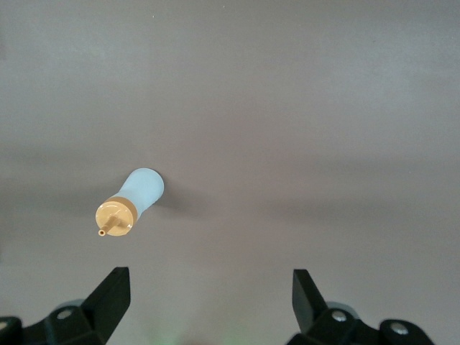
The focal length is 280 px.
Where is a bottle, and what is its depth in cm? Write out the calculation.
Pixel: (120, 211)
Edges: (117, 193), (140, 215)
Size in the image = sqrt((140 - 117)^2 + (215 - 193)^2) = 32 px
Real size: about 4.7 cm
Depth = focal length * real size / size in the image = 280 * 4.7 / 32 = 41.1 cm
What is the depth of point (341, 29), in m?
0.469
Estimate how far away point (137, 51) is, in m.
0.476
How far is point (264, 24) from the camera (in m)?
0.467
